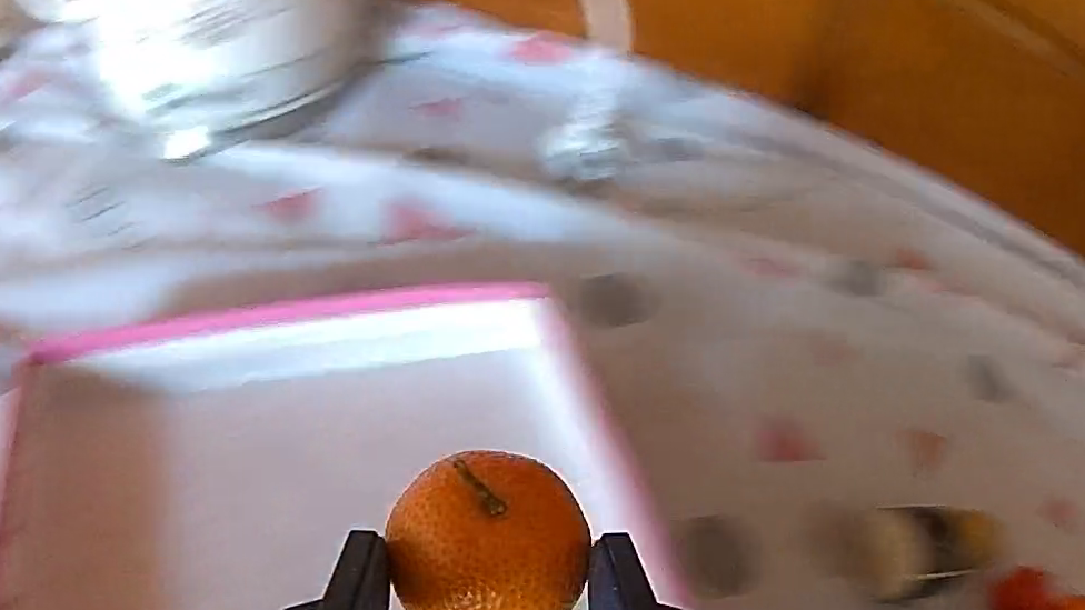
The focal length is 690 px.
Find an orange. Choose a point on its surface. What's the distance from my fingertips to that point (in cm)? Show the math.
Where the fingertips would meet: at (483, 549), depth ≈ 13.1 cm
Orange: at (488, 537), depth ≈ 10.5 cm
Forward = object depth − fingertip depth = 10.5 − 13.1 = -2.6 cm
Right of the fingertips ≈ 0.1 cm
Down from the fingertips ≈ -0.9 cm
Total distance = √(forward² + right² + down²) = √((-2.6)² + 0.1² + (-0.9)²) = 2.8 cm
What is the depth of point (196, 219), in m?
0.29
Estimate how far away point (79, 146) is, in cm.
32.6
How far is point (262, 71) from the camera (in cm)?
31.3
